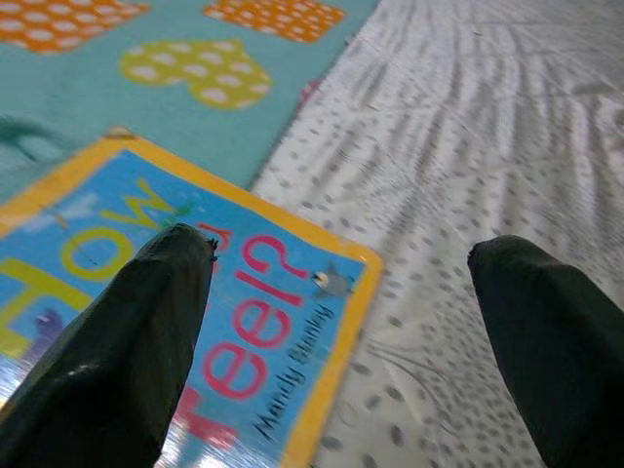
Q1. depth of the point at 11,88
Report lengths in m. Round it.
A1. 0.27 m.

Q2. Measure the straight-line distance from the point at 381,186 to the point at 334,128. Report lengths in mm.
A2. 71 mm.

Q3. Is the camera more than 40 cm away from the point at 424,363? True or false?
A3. False.

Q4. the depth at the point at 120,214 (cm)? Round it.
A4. 20 cm.

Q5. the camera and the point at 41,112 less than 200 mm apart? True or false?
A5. False.

